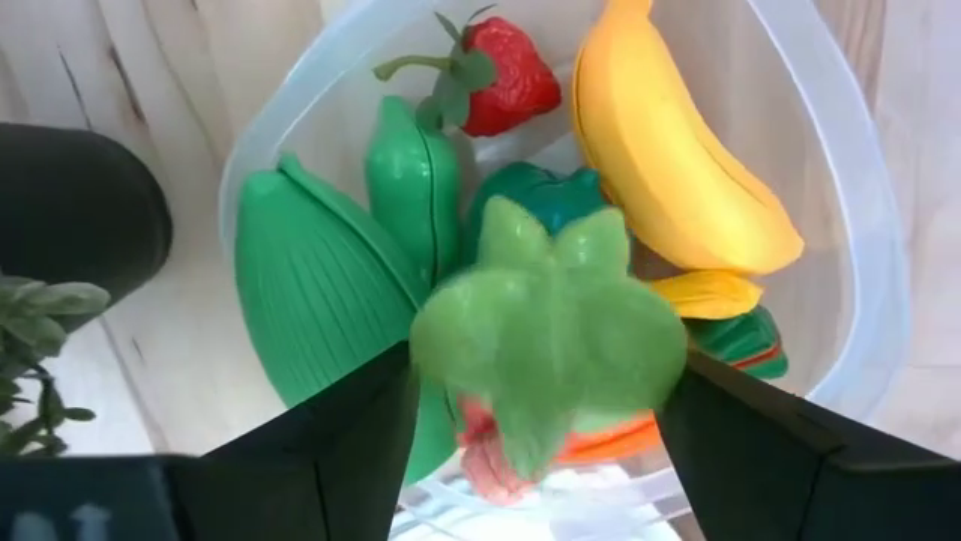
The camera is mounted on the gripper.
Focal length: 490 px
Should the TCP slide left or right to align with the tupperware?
Going by the photo, right.
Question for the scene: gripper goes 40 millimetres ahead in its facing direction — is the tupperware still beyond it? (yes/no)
yes
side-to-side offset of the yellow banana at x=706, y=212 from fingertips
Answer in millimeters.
From here, 52 millimetres right.
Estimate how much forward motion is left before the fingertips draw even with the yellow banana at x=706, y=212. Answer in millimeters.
The yellow banana at x=706, y=212 is 39 millimetres ahead.
